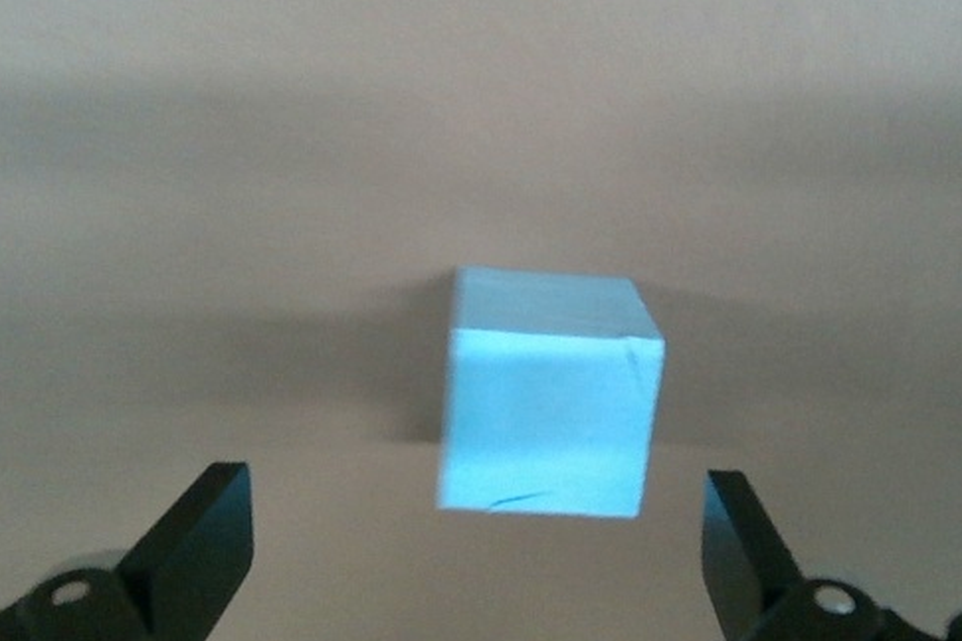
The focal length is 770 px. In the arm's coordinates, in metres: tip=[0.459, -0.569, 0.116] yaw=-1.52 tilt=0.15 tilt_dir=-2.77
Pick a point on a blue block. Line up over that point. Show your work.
Blue block: pixel (557, 355)
Going straight down, the gripper lands at: (480, 415)
Error right in the image ≈ 0.021 m
Error up in the image ≈ 0.017 m
Image right, in the arm's axes = (cos(yaw), sin(yaw)) = (cos(-1.52), sin(-1.52)) = (0.051, -0.999)
Image up, in the arm's axes = (-sin(yaw), cos(yaw)) = (0.999, 0.051)
Move = error right * image right + error up * image up = 0.021 * (0.051, -0.999) + 0.017 * (0.999, 0.051) = (0.018, -0.020) m
Target = tip + move = (0.459, -0.569) + (0.018, -0.020) = (0.477, -0.589) m
Length of the move = sqrt(0.018^2 + (-0.020)^2) = 0.027 m
Lined up before the move (within 0.02 m)? 0.027 >= 0.02, so no
